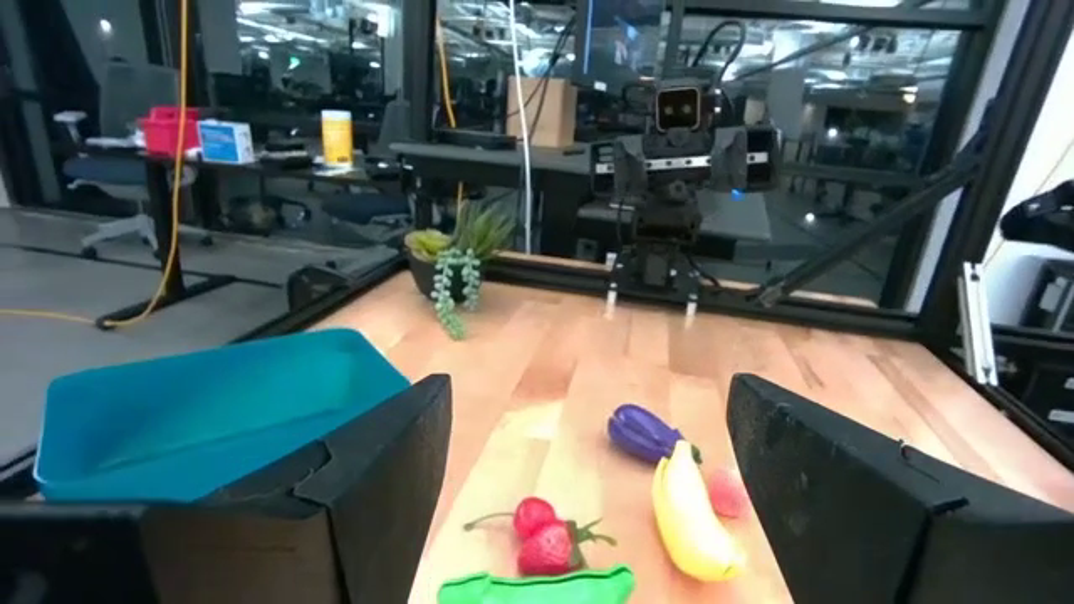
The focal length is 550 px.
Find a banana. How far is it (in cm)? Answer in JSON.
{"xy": [707, 554], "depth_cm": 28.0}
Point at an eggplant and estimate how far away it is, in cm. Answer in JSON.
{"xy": [640, 433], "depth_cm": 39.9}
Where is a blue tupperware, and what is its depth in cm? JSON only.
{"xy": [165, 426], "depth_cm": 37.0}
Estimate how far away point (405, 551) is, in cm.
8.3
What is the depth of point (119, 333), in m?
2.294
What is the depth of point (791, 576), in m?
0.084
